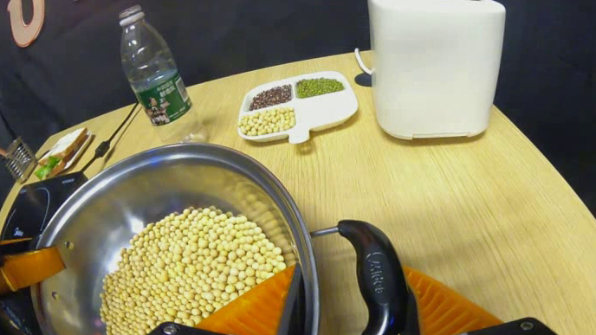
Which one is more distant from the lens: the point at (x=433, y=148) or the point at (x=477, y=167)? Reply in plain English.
I'd go with the point at (x=433, y=148).
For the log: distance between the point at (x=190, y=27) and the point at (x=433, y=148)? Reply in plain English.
About 57.2 cm, straight-line.
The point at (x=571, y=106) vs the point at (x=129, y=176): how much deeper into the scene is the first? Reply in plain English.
14.2 cm, approximately.
